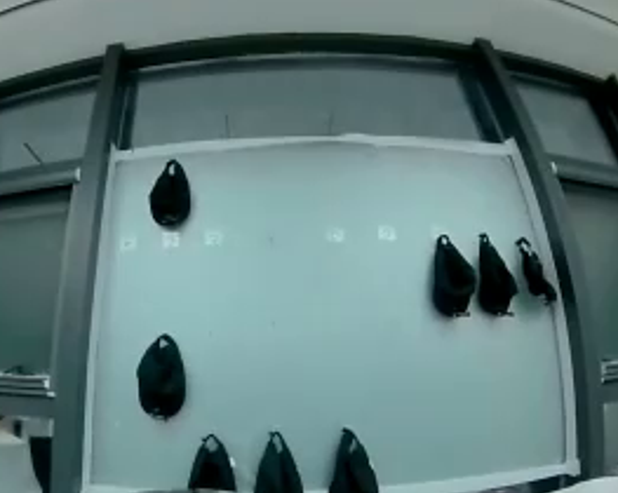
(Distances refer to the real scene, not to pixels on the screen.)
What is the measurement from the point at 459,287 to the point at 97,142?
1.341m

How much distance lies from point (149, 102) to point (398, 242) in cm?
120.0

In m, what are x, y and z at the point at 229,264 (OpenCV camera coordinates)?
(-0.255, 0.053, 1.148)

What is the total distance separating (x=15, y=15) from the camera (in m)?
1.131

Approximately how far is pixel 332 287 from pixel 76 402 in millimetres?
870

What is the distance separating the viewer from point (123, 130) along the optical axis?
1365mm

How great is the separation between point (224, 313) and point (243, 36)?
1.241m

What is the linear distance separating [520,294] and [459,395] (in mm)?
431

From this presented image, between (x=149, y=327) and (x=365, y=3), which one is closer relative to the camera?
(x=149, y=327)

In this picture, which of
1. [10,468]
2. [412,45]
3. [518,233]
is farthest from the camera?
[412,45]

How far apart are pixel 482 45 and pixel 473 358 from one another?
140.1 cm

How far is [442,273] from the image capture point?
1199 mm

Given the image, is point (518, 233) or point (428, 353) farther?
point (518, 233)

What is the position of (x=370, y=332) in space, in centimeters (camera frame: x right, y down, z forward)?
(19.6, 26.0, 112.3)

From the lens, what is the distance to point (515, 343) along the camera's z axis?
1.185m

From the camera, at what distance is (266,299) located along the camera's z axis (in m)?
1.116

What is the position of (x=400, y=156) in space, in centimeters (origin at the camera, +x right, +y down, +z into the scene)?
(34.8, -34.0, 141.3)

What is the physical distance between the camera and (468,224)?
1.335 m

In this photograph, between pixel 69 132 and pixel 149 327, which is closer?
pixel 149 327

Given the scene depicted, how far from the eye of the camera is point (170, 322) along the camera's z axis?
1040 mm

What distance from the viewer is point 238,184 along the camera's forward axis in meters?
1.274

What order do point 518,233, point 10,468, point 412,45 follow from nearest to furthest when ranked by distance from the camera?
point 10,468 → point 518,233 → point 412,45

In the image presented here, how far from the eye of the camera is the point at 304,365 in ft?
3.447
